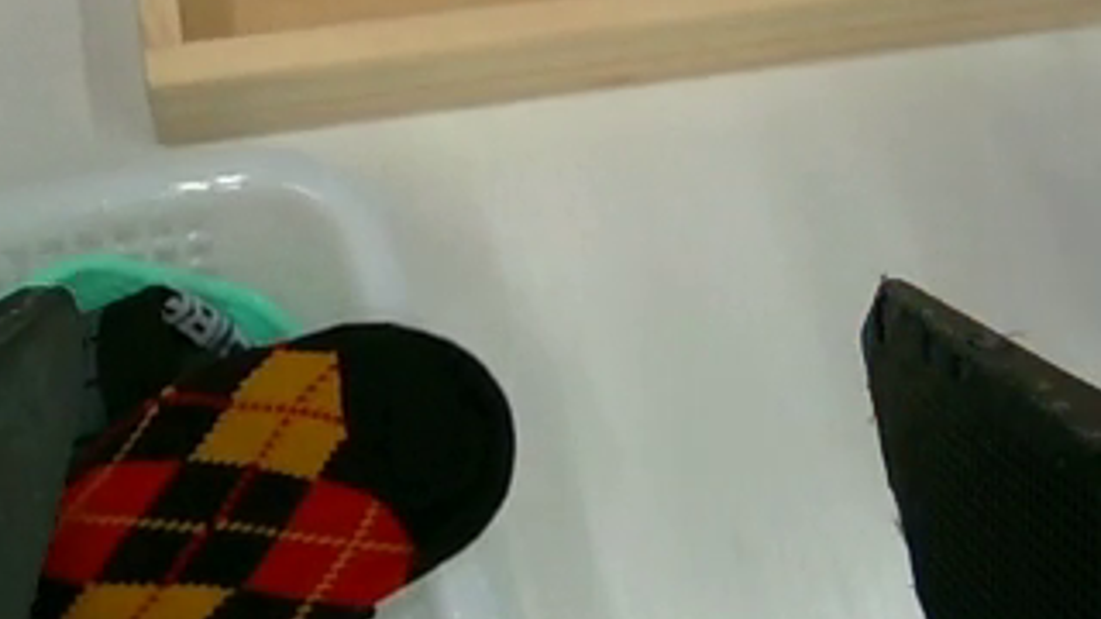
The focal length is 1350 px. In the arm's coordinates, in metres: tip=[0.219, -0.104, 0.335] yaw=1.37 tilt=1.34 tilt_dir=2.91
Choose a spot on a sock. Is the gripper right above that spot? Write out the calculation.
Sock: at (239, 524)
Going straight down, the gripper lands at: (374, 606)
Gap right in the picture ≈ -0.037 m
Gap up in the picture ≈ 0.021 m
Picture right, in the arm's axes = (cos(yaw), sin(yaw)) = (cos(1.37), sin(1.37)) = (0.199, 0.980)
Picture up, in the arm's axes = (-sin(yaw), cos(yaw)) = (-0.980, 0.199)
Move = gap right * picture right + gap up * picture up = -0.037 * (0.199, 0.980) + 0.021 * (-0.980, 0.199) = (-0.028, -0.032) m
Goal = tip + move = (0.219, -0.104) + (-0.028, -0.032) = (0.191, -0.136) m
Length of the move = sqrt((-0.028)^2 + (-0.032)^2) = 0.043 m
Lined up (within 0.02 m)? 0.043 >= 0.02, so no
